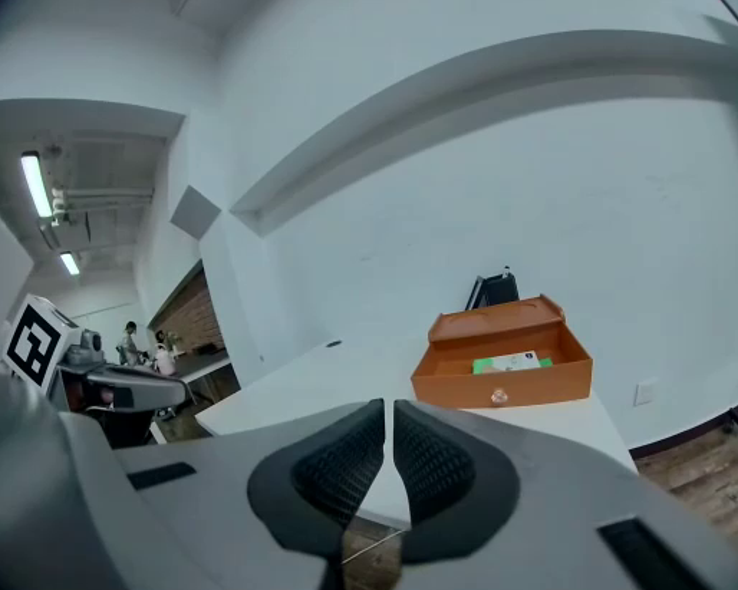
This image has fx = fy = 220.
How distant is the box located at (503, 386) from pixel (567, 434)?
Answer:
Looks like 101 millimeters.
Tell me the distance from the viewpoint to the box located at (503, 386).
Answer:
It's about 244 millimeters away.
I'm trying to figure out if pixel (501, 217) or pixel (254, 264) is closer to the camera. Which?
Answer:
That's pixel (501, 217).
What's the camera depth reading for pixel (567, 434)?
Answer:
Maybe 165 millimeters.
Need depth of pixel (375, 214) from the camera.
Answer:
Pixel (375, 214) sits about 782 millimeters away.
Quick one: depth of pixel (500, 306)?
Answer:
Maybe 465 millimeters.
